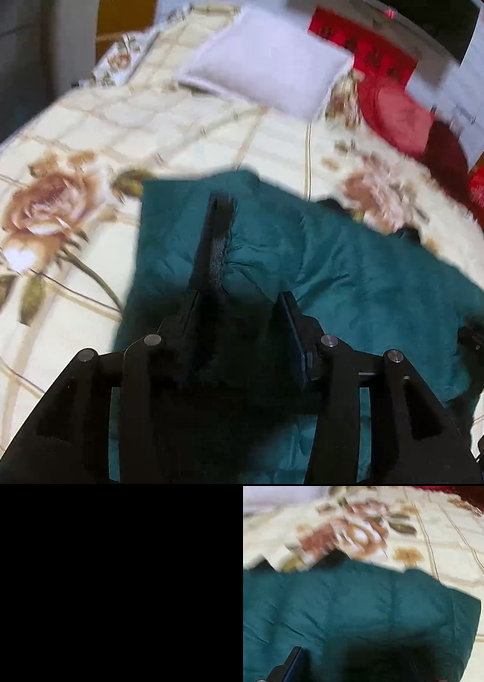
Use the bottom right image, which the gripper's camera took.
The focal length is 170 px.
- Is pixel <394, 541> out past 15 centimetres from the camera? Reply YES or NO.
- YES.
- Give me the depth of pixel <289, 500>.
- Approx. 51.3 centimetres.
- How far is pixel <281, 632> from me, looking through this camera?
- Approx. 12.8 centimetres.
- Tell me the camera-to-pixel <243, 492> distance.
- Approx. 49.3 centimetres.
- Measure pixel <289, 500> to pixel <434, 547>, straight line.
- Approx. 50.3 centimetres.
